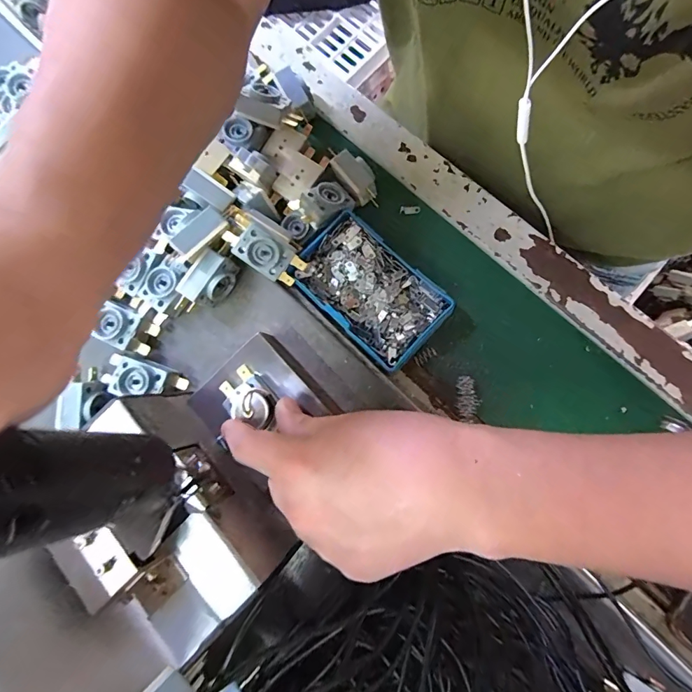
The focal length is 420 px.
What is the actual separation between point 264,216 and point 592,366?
0.275 m

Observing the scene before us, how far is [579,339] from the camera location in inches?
11.67

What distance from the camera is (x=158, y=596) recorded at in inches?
8.95

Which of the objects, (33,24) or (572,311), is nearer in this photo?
(572,311)

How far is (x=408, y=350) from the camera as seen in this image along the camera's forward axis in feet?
0.985

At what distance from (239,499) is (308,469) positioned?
75mm

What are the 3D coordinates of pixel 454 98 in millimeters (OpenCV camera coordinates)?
(78, -178, 274)

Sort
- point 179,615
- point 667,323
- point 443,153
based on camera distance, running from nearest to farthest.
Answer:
1. point 179,615
2. point 443,153
3. point 667,323

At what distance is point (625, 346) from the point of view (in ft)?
0.937

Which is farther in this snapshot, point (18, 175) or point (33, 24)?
point (33, 24)

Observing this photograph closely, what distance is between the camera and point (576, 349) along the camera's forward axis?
0.296 meters

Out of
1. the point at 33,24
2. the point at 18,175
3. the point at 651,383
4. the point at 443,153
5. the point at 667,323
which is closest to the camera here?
the point at 18,175

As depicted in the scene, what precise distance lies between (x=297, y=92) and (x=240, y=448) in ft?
0.928

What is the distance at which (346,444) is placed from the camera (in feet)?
0.665

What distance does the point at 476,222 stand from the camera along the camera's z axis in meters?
0.319

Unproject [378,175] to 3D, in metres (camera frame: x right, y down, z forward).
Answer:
(0.029, -0.144, 0.337)

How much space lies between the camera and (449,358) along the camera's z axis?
1.038 feet

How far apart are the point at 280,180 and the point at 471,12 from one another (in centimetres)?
17.9

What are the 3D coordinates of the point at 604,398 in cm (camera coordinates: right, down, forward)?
(19.0, 3.8, 29.0)

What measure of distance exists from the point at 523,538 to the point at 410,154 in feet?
0.959

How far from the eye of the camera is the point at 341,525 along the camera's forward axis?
0.657ft

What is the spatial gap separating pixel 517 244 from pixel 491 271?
0.100 feet
